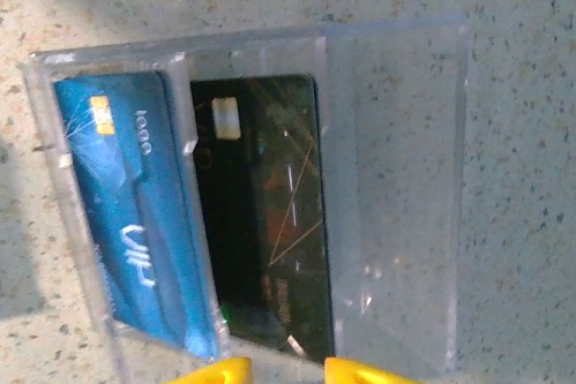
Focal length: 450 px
Operator: To switch this shot from landscape to portrait, suppose you rotate it a quarter turn to the right, clockwise. Would the dark card @ 263,208 then sit above or below the blue card @ 136,208?
Robot: below
Operator: If a robot correctly reported which side of the blue card @ 136,208 the dark card @ 263,208 is on, what did it report, left or right?
Robot: right
